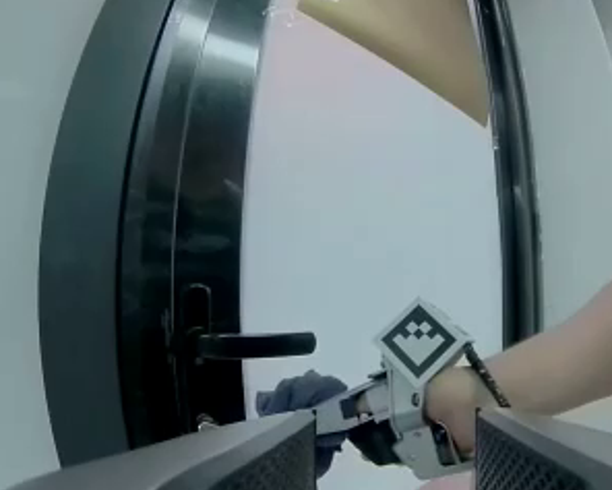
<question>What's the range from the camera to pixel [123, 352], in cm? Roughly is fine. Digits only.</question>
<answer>26</answer>
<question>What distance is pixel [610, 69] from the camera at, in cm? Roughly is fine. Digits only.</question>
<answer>54</answer>
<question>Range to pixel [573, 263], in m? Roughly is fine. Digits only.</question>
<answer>0.62</answer>
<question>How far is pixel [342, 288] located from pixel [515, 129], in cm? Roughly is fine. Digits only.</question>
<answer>74</answer>
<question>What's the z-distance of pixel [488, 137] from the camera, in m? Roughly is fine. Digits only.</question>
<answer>0.71</answer>
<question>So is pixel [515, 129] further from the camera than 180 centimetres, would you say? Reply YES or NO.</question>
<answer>NO</answer>
